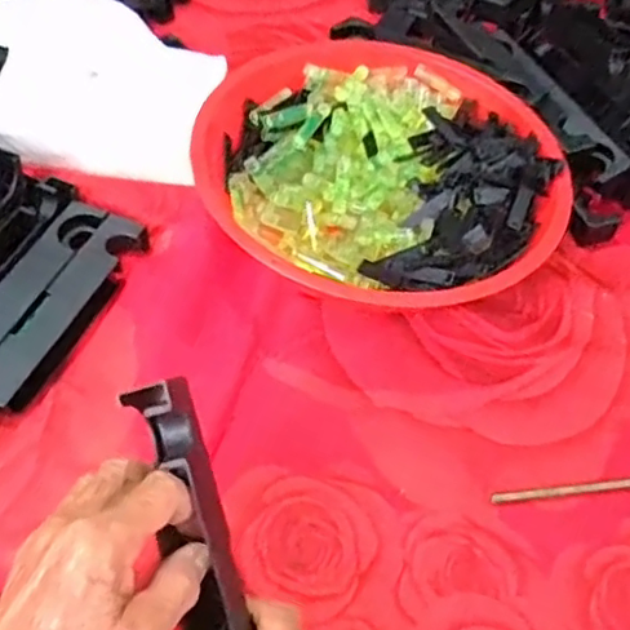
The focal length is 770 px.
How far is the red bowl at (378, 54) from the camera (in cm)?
55.0
